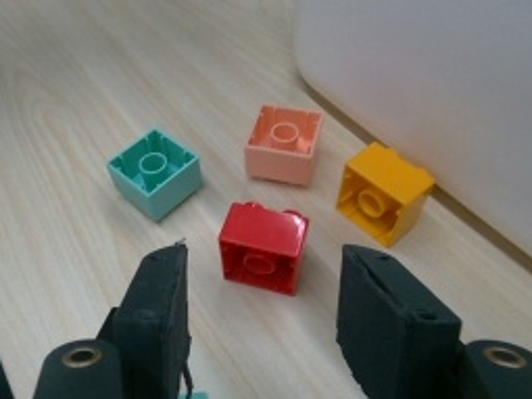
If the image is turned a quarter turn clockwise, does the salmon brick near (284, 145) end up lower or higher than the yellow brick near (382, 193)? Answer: Higher.
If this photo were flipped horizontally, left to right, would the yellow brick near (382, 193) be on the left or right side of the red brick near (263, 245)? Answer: Left.
